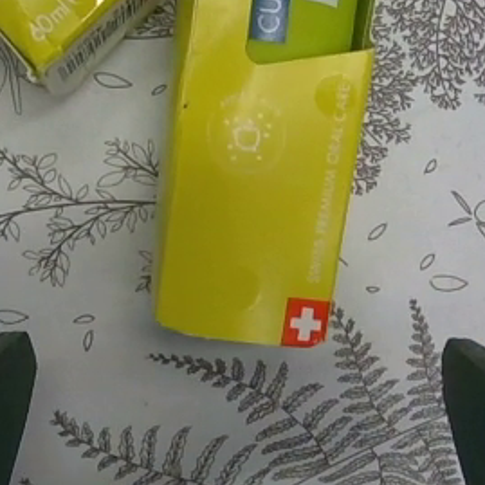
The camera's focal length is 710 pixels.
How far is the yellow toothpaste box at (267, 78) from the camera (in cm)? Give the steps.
Physical span: about 3.9 cm
Endpoints: (176, 66), (369, 93)
Apparent span = sqrt((369 - 176)^2 + (93 - 66)^2) = 195 px
Distance from the camera = focal length * physical span / apparent span = 710 * 3.9 / 195 = 14.2 cm
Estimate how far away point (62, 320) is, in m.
0.17
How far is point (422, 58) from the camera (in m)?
0.17
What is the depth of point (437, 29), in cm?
17.5
